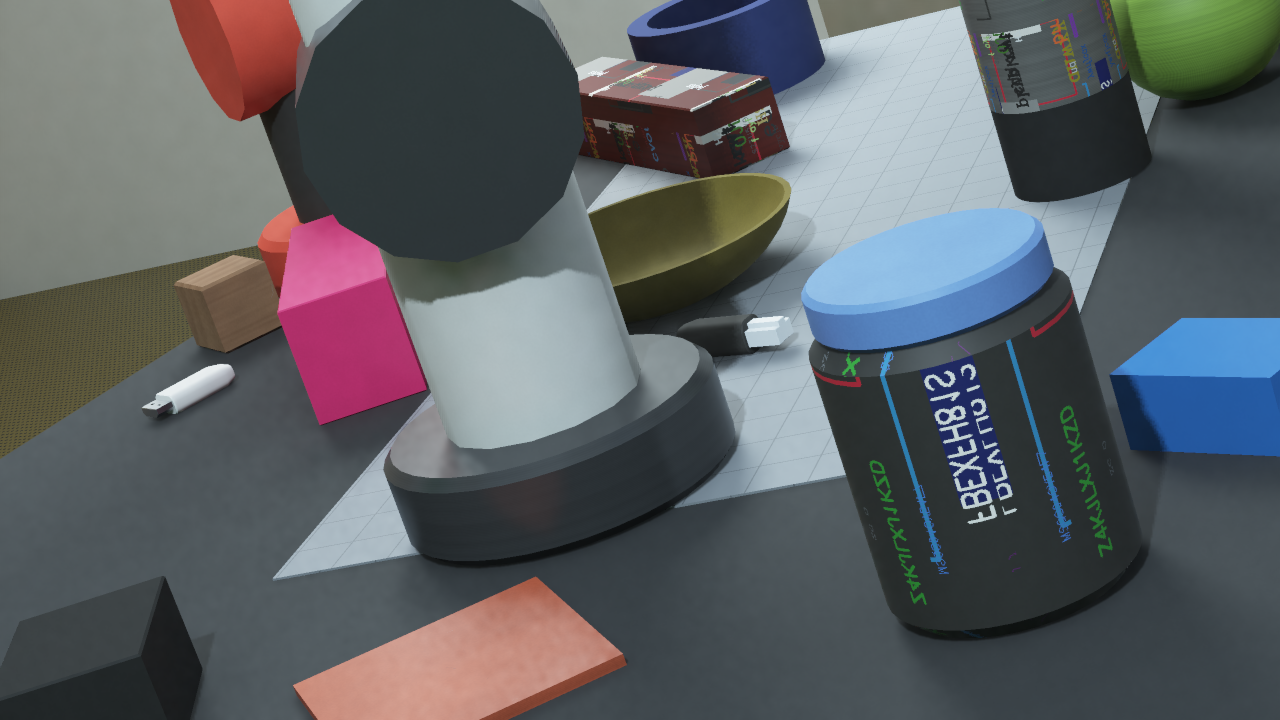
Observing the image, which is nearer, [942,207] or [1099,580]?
[1099,580]

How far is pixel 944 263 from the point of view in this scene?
803 millimetres

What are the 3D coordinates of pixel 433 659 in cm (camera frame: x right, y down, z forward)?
(-6.8, 9.8, 92.7)

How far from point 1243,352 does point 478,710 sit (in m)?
0.265

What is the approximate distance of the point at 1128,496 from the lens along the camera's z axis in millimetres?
830

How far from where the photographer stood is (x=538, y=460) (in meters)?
0.978

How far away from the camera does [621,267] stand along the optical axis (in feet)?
4.173

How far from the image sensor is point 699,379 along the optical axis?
1.011 m

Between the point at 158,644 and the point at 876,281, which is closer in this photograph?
the point at 876,281

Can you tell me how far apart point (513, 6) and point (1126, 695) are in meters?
0.323

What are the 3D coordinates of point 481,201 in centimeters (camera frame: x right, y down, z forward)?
(-5.4, -5.4, 95.6)

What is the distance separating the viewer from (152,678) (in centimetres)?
92.3

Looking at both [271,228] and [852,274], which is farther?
[271,228]

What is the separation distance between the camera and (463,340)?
0.991 m

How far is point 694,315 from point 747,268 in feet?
0.108

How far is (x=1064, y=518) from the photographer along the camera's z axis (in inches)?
31.71

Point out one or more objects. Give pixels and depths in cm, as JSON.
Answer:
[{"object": "bowl", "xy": [685, 235], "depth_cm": 127.5}, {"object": "block", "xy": [345, 323], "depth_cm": 120.5}]

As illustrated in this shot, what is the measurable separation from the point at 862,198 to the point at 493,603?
386 mm
